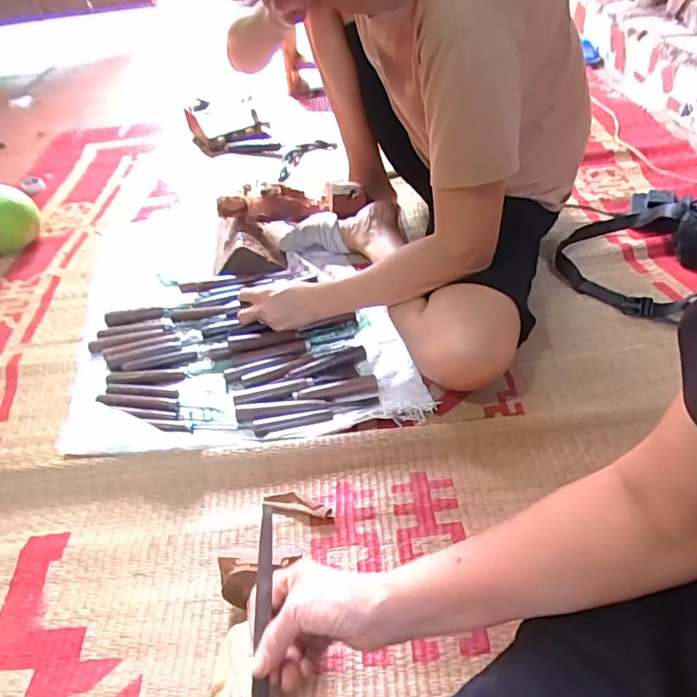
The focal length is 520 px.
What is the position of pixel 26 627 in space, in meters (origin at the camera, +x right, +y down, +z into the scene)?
(-0.323, 0.279, 0.518)

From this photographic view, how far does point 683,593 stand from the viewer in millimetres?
334

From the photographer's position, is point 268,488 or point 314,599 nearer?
point 314,599

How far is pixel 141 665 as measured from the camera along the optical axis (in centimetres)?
48.8

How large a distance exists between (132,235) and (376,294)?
0.55 m

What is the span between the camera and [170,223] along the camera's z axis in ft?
3.38

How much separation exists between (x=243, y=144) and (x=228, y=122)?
0.326 feet

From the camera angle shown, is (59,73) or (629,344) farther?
(59,73)

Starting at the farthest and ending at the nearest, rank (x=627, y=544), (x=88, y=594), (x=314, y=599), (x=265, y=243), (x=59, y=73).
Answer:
(x=59, y=73) > (x=265, y=243) > (x=88, y=594) > (x=314, y=599) > (x=627, y=544)

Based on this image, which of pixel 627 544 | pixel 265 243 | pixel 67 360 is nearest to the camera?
pixel 627 544

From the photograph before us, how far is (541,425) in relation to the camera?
2.068 ft

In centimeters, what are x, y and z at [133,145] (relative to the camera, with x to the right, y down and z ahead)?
(-53.9, -50.9, 129.5)

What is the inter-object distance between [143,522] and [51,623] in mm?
123

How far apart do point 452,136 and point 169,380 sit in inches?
19.14

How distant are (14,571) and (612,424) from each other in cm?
70.2

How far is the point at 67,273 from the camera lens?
0.93 m

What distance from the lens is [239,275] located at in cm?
86.9

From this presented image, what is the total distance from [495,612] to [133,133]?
1.36 m

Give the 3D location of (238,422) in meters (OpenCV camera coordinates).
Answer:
(-0.143, 0.097, 0.671)

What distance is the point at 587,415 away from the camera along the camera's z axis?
2.111 ft

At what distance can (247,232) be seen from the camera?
87.4cm

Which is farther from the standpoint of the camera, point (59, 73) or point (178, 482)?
point (59, 73)

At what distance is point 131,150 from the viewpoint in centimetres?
129.2
